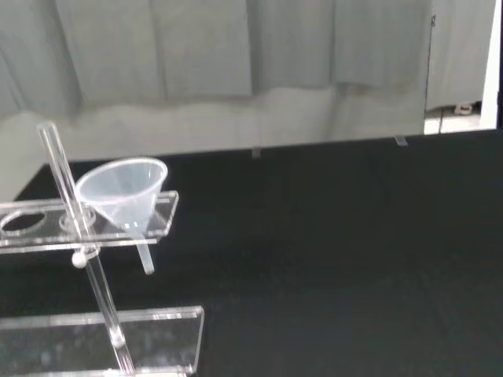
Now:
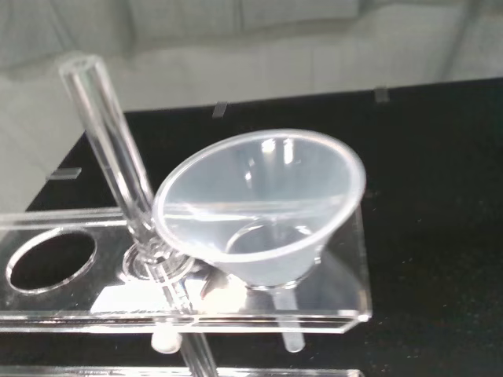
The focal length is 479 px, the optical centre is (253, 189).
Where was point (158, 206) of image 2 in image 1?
[81, 187]
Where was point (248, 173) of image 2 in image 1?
[129, 175]
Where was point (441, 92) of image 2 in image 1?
[301, 147]
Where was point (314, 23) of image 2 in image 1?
[220, 95]
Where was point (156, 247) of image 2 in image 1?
[80, 210]
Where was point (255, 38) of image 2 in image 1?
[176, 104]
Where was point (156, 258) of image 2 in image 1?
[80, 215]
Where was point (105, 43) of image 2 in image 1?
[56, 104]
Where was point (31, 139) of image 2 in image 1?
out of view
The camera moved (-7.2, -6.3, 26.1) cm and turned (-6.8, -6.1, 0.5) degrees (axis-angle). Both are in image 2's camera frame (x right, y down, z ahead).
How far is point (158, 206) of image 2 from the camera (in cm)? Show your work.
Match in image 1: (81, 187)
Lens distortion: small
With the camera's turn undone = (81, 187) rotated by (6.8, 6.1, -0.5) degrees = (135, 132)
Disparity in y = 132 - 206 = -74 px
Pixels from centre = 132 - 189 = -57 px
Depth = (focal length · move down - pixels from centre · move ahead) / disparity = (479 · (-6.3) - (-57) · 26.1) / (-74) = (-3017.7 - (-1487.7)) / (-74) = -1530 / (-74) = 20.7 cm
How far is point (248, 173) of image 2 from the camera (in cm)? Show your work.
Match in image 1: (129, 175)
Lens distortion: small
With the camera's turn undone = (129, 175) rotated by (6.8, 6.1, -0.5) degrees = (181, 119)
Disparity in x = 181 - 248 = -67 px
Pixels from centre = 181 - 253 = -72 px
Depth = (focal length · move right - pixels from centre · move ahead) / disparity = (479 · (-7.2) - (-72) · 26.1) / (-67) = (-3448.8 - (-1879.2)) / (-67) = -1569.6 / (-67) = 23.4 cm
